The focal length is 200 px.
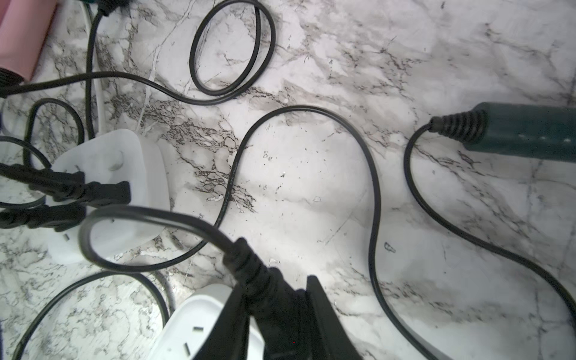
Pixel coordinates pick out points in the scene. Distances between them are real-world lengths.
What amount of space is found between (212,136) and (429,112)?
0.655 feet

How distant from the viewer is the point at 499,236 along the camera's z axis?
148mm

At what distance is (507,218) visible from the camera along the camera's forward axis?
0.149 metres

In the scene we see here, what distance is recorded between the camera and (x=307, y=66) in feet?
0.664

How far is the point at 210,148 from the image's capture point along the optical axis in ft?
0.651

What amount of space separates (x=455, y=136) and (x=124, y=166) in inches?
10.54

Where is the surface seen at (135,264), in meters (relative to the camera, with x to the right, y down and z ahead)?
(-0.133, 0.077, 0.184)

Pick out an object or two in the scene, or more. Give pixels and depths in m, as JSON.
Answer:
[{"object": "black plug", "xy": [249, 262], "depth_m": 0.072}]

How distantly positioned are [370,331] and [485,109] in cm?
16.9

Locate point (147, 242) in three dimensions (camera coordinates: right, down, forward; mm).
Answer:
(-123, 59, 187)

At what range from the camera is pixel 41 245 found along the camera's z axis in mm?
203

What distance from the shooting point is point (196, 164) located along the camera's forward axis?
197mm

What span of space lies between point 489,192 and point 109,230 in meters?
0.299

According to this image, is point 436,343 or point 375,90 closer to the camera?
point 436,343

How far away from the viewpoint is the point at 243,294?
78mm

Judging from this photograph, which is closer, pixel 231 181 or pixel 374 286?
pixel 374 286

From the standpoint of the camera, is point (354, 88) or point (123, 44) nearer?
point (354, 88)

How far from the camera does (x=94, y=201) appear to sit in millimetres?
145
